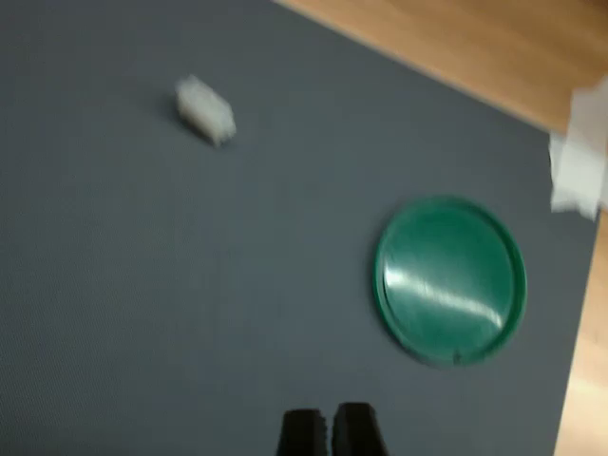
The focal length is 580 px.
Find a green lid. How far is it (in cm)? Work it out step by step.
Location: (450, 271)
Edge pixels: (449, 198), (449, 363)
Apparent span = 363 - 198 = 165 px
True span ≈ 9.0 cm
Depth = focal length * true span / apparent span = 580 * 9.0 / 165 = 31.6 cm
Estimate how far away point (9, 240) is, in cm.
26.3
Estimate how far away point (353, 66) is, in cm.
32.9
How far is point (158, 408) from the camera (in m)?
0.266
